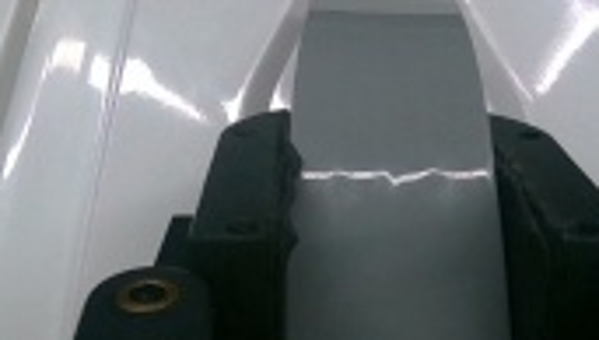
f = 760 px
Pixel (229, 250) sits 0.079m from the camera.
The depth of pixel (422, 120) is 0.104m.
Pixel (229, 250) lies at a distance from pixel (373, 82) of about 0.045m.
The distance between the lens and pixel (15, 71) is 0.149m.
